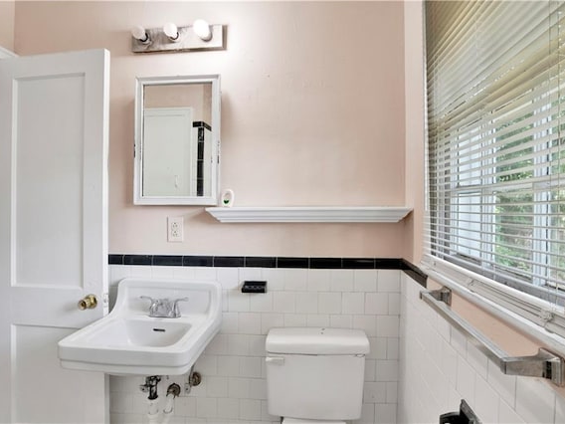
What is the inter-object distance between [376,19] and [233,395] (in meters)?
1.96

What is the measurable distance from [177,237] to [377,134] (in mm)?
1114

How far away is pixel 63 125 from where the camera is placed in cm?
148

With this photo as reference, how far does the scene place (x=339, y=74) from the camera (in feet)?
4.83

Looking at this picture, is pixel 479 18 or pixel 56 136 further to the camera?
pixel 56 136

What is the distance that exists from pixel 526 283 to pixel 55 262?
184 cm

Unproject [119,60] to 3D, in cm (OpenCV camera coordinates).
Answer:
(-84, -79, 159)

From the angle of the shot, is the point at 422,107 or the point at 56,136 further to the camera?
the point at 56,136

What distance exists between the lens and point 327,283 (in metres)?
1.47

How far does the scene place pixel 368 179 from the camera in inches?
57.4

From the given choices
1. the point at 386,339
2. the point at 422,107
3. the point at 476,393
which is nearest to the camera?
the point at 476,393

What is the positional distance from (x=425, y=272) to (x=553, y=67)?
732 millimetres

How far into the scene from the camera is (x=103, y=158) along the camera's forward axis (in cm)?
144

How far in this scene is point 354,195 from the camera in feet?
4.80

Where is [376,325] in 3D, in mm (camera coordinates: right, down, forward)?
(452, 547, 1455)

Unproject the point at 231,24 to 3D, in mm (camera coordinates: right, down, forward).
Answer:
(-257, -941, 1526)

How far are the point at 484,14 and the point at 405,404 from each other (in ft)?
4.84

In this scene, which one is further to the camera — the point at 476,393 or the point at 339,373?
the point at 339,373

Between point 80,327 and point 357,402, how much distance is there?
1333 millimetres

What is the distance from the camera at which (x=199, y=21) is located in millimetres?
1458

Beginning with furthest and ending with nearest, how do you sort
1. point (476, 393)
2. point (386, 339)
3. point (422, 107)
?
point (386, 339) > point (422, 107) > point (476, 393)

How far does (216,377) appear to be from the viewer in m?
1.51

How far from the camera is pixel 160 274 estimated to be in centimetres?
156
